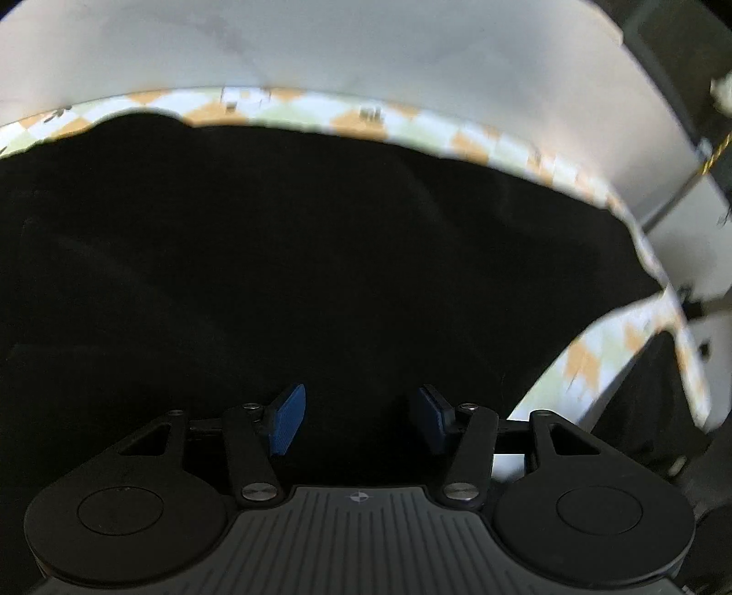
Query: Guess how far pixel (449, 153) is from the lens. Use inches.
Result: It's roughly 14.3 inches from the lens.
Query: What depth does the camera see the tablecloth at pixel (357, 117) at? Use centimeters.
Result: Approximately 33.4 centimeters.
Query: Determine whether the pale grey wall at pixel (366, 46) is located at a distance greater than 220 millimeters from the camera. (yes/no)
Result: Yes
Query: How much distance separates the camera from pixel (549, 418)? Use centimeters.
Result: That's 8.8 centimeters.
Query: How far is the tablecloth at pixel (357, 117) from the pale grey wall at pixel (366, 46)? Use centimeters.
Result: They're about 8.5 centimeters apart.
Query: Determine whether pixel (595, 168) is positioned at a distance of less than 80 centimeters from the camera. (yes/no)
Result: Yes
